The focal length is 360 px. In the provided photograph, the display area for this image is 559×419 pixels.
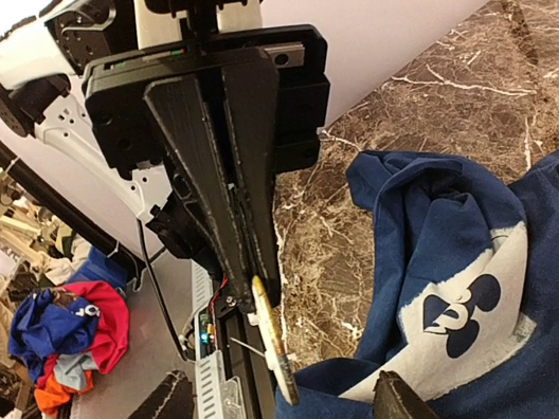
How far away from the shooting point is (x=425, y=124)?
45.9cm

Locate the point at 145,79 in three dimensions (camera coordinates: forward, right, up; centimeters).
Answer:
(11.5, -4.7, 4.5)

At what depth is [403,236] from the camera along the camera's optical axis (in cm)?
30.0

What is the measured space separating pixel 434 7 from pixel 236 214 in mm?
701

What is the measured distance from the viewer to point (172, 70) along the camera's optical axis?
11.8 centimetres

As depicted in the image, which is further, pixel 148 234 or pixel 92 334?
pixel 148 234

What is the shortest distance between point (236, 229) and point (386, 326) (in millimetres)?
212

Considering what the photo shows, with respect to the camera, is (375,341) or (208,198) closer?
(208,198)

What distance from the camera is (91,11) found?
0.630 ft

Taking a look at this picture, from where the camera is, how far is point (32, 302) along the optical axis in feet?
1.866

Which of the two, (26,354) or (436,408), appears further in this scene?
(26,354)

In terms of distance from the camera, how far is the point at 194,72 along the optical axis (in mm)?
118

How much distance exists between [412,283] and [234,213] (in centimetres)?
21.7

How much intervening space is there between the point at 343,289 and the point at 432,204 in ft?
0.447

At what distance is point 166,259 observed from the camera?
695 mm

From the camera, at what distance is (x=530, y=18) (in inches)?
17.23

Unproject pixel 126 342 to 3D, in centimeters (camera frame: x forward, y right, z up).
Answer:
(57.9, -27.3, -23.7)

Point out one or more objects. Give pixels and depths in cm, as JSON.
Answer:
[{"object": "brooch", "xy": [273, 341], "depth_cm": 9.2}]
